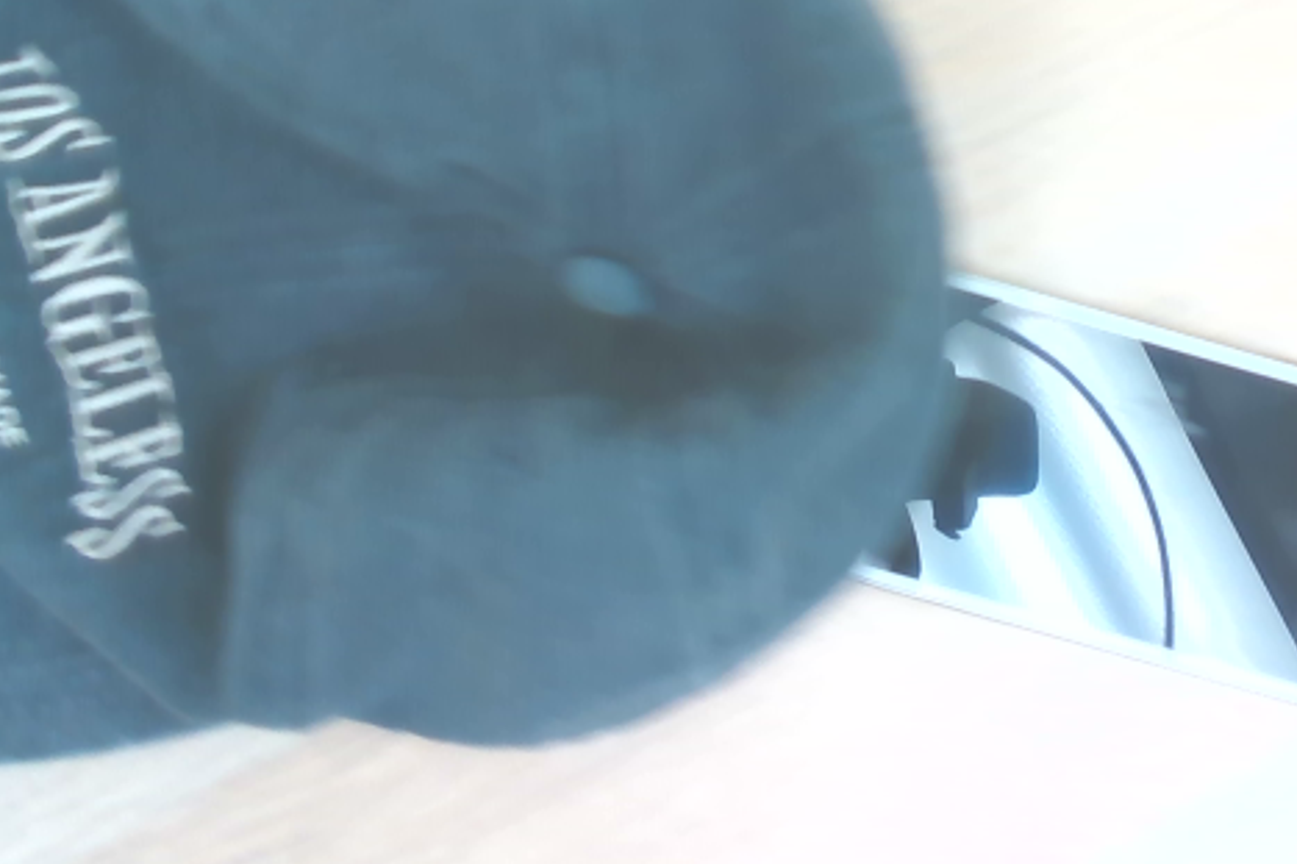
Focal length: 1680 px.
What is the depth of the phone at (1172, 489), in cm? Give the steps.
Actual span ≈ 6.6 cm
Endpoints: (1127, 651), (1213, 346)
Span in the image = √((1213 − 1127)² + (651 − 346)²) = 317 px
Distance from the camera = focal length × actual span / span in the image = 1680 × 6.6 / 317 = 35.0 cm
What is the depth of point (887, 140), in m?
0.288
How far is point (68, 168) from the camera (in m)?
0.315
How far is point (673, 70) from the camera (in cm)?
29.5
